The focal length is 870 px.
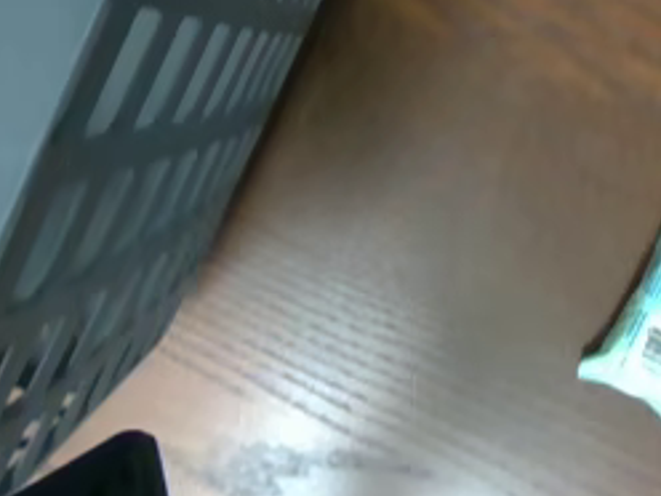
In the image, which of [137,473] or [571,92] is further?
[571,92]

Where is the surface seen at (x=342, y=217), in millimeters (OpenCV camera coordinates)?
(6, -14, 384)

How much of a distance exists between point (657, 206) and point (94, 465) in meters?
0.31

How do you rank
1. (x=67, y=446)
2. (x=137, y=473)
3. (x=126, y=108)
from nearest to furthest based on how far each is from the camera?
(x=137, y=473) < (x=126, y=108) < (x=67, y=446)

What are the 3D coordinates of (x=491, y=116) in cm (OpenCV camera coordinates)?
(6.9, -5.6, 36.3)

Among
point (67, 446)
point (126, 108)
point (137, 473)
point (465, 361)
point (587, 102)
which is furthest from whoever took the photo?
point (67, 446)

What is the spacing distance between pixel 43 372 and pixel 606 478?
25.6cm

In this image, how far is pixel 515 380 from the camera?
1.243 feet

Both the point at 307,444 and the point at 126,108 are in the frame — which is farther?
the point at 307,444

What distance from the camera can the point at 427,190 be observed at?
0.37 m

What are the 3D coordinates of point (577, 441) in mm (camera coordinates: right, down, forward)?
(109, 86, 377)

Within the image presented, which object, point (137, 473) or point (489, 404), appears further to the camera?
point (489, 404)

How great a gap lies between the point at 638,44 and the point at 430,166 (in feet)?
0.34

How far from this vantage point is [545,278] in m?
0.37

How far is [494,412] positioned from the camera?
38.3 centimetres

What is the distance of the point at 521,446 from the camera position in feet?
1.26

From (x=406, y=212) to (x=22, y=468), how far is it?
185 millimetres

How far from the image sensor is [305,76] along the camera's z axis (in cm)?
37.8

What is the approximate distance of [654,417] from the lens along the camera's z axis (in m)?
0.37

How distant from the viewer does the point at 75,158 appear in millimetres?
168

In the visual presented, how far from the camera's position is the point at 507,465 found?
15.20 inches

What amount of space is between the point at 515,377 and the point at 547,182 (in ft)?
0.29

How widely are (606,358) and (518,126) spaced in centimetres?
10.5
